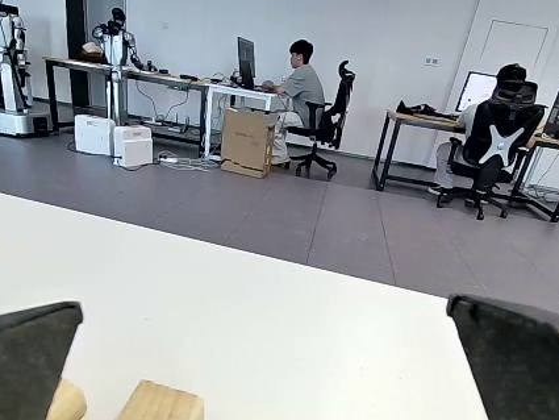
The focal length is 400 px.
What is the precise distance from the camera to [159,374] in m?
0.232

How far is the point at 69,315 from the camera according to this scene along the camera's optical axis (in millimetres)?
87

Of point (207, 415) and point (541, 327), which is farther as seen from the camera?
point (207, 415)

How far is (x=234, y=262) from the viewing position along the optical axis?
1.230ft

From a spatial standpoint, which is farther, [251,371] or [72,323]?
[251,371]

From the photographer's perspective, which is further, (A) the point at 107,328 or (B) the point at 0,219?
(B) the point at 0,219

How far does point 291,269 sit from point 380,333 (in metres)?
0.112

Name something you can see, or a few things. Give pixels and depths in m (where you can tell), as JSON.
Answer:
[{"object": "grey floor", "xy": [297, 224]}, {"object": "white counter", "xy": [389, 362], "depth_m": 0.269}, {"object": "cardboard box", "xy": [249, 142]}]

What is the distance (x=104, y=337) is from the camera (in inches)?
10.12

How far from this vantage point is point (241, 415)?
0.687 feet

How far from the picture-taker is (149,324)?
0.275 meters

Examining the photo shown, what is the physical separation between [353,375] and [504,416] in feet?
0.636

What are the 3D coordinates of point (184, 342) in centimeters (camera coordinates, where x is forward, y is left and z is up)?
(26.1, 6.4, -9.0)

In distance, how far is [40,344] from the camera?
7.6 cm

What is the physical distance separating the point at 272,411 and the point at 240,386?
1.04 inches

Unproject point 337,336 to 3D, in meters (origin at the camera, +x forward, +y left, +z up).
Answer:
(0.290, -0.043, -0.095)

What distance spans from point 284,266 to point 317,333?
103mm

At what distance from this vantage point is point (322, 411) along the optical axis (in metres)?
0.220
